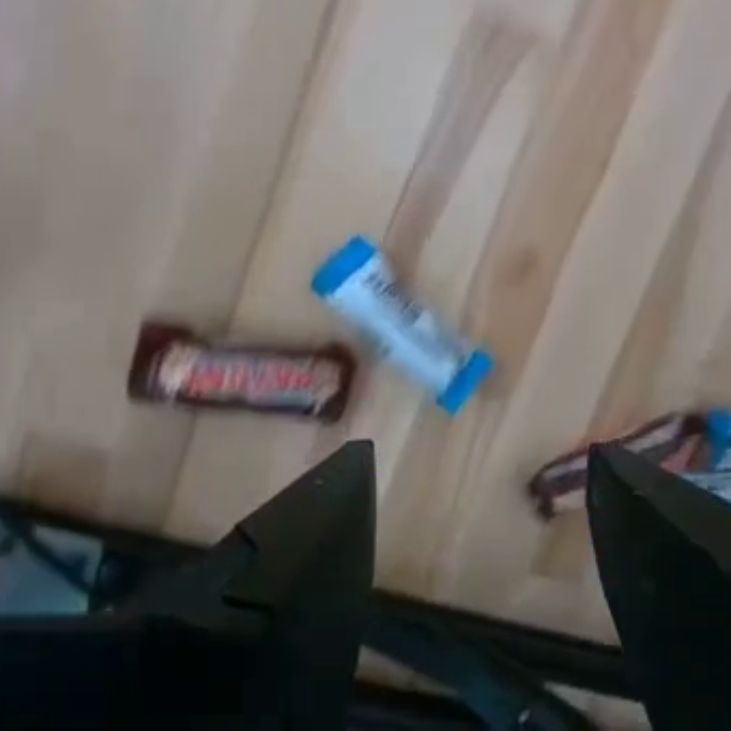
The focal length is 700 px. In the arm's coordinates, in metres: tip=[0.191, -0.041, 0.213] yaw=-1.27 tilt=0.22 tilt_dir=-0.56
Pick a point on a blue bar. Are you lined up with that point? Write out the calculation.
Blue bar: pixel (398, 327)
Going straight down, the gripper lands at: (368, 301)
Error right in the image ≈ 0.013 m
Error up in the image ≈ -0.011 m
Image right, in the arm's axes = (cos(yaw), sin(yaw)) = (cos(-1.27), sin(-1.27)) = (0.296, -0.955)
Image up, in the arm's axes = (-sin(yaw), cos(yaw)) = (0.955, 0.296)
Move = error right × image right + error up × image up = 0.013 × (0.296, -0.955) + (-0.011) × (0.955, 0.296) = (-0.007, -0.016) m
Target = tip + move = (0.191, -0.041) + (-0.007, -0.016) = (0.184, -0.057) m
Length of the move = √((-0.007)² + (-0.016)²) = 0.017 m
Lined up (within 0.02 m)? 0.017 < 0.02, so yes
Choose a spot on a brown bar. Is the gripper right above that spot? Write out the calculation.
Brown bar: pixel (244, 375)
Going straight down, the gripper lands at: (368, 301)
Error right in the image ≈ -0.055 m
Error up in the image ≈ -0.030 m
Image right, in the arm's axes = (cos(yaw), sin(yaw)) = (cos(-1.27), sin(-1.27)) = (0.296, -0.955)
Image up, in the arm's axes = (-sin(yaw), cos(yaw)) = (0.955, 0.296)
Move = error right × image right + error up × image up = -0.055 × (0.296, -0.955) + (-0.030) × (0.955, 0.296) = (-0.045, 0.044) m
Target = tip + move = (0.191, -0.041) + (-0.045, 0.044) = (0.146, 0.003) m
Length of the move = √((-0.045)² + 0.044²) = 0.063 m
Lined up (within 0.02 m)? 0.063 ≥ 0.02, so no
